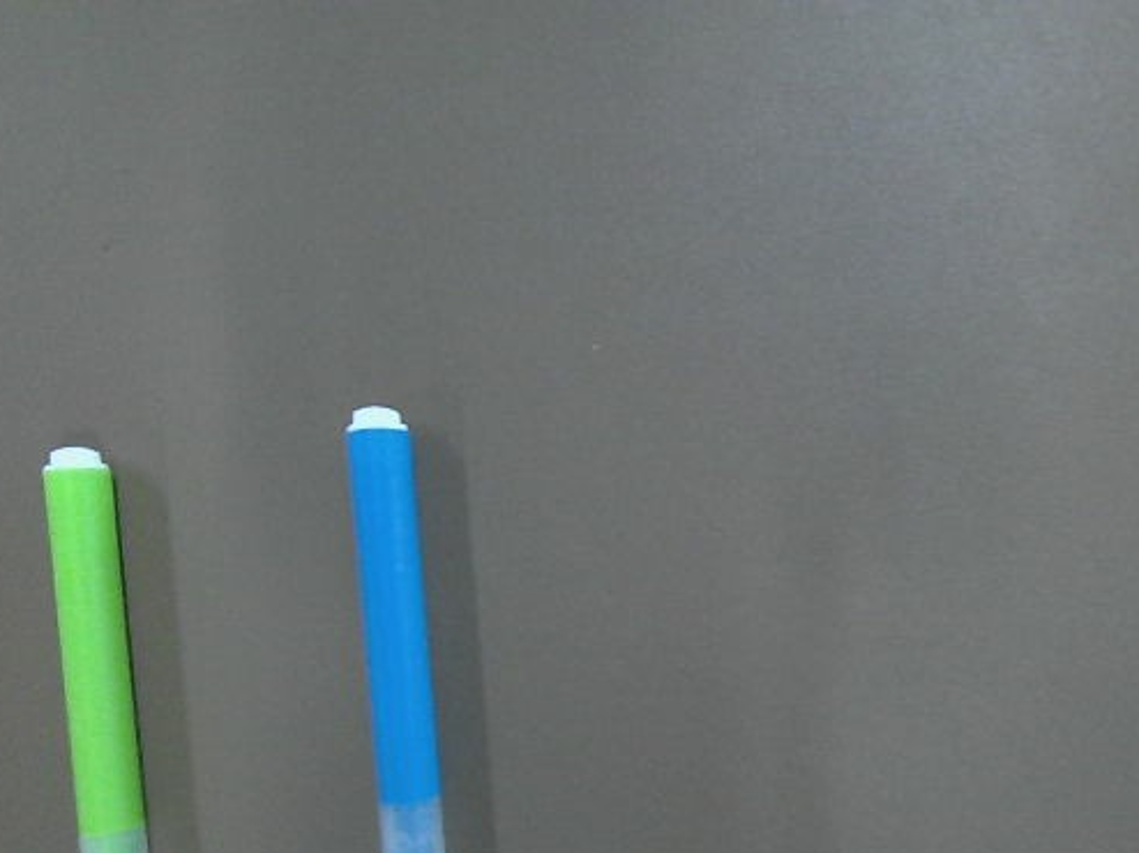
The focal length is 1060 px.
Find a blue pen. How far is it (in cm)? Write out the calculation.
Position in the image: (383, 485)
Edge pixels: (369, 680), (429, 675)
Size in the image = √((429 - 369)² + (680 - 675)²) = 60 px
Real size ≈ 1.5 cm
Distance = focal length × real size / size in the image = 1060 × 1.5 / 60 = 26.5 cm
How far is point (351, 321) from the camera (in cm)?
28.1
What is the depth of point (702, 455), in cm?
27.2
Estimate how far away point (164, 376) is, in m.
0.284
